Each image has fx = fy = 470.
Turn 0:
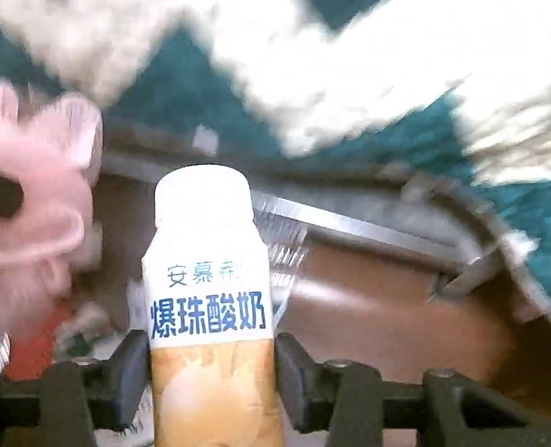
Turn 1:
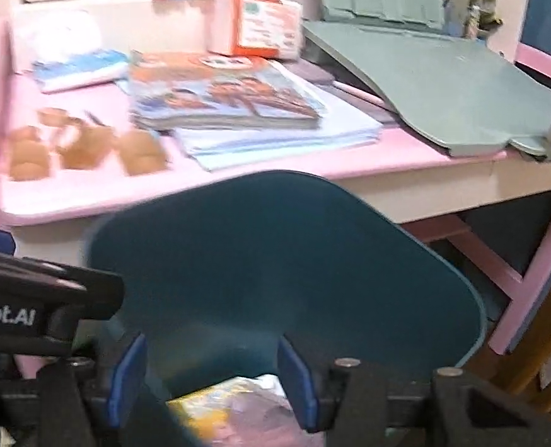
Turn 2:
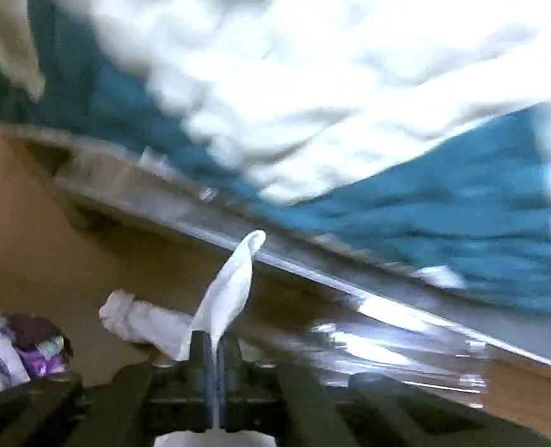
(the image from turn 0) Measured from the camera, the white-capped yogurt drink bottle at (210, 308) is 121 millimetres away.
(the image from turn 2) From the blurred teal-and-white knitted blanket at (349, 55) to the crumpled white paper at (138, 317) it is 338 millimetres.
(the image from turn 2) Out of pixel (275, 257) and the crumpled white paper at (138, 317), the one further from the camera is the crumpled white paper at (138, 317).
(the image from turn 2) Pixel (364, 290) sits 309 millimetres from the camera.
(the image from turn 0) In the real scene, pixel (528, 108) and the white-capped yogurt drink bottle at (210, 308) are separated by 214 millimetres, point to point.
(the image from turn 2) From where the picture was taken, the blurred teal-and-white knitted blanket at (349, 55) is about 111 millimetres away.
